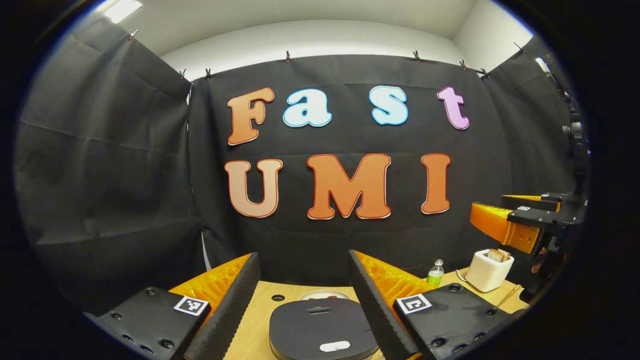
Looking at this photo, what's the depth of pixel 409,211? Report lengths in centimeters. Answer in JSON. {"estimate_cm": 78.3}
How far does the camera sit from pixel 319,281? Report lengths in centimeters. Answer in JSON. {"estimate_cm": 82.1}
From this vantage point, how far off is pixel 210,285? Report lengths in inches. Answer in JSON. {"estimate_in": 3.3}
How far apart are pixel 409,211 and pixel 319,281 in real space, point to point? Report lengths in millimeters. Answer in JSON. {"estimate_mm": 559}
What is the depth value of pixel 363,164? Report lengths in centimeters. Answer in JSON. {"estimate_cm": 81.6}
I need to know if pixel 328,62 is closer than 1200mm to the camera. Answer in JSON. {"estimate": true}
